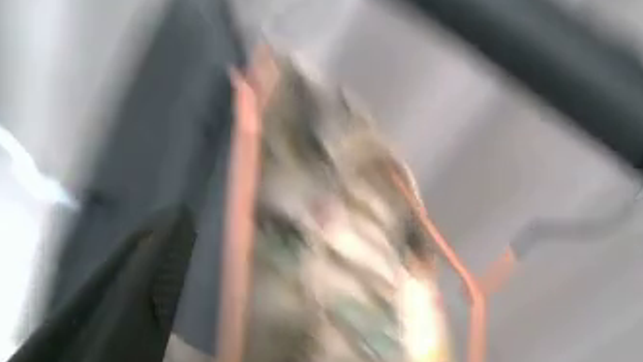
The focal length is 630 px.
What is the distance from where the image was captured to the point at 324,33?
2.790 ft

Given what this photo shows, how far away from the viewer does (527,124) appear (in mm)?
786

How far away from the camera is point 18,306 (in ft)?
3.78

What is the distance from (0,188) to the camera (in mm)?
1282

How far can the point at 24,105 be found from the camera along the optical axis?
1240 mm

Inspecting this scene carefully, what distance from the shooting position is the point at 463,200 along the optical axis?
0.89 meters

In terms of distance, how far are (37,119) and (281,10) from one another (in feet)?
2.00

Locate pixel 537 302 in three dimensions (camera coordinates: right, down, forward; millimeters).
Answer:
(347, 194, 957)

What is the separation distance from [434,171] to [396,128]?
8.2 cm

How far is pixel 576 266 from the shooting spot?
0.89 m

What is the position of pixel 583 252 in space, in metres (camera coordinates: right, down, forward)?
(0.384, 0.103, 0.871)

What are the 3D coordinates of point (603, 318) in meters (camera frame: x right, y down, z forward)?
(0.441, 0.213, 0.919)

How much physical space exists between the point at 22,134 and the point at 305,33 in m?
0.71

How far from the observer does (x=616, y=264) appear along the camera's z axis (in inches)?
33.76

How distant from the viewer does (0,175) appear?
129.9cm
